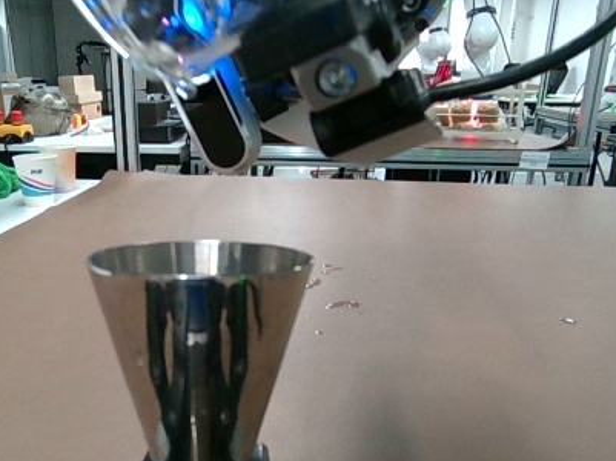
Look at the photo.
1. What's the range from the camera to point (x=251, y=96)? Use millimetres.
212 mm
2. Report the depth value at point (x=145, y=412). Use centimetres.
11.7 cm
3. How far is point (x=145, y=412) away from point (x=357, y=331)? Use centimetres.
42.1 cm
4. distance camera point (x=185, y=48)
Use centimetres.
17.8 cm
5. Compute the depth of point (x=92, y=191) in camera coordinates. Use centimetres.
109.9 cm
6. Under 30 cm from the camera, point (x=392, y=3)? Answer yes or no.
yes
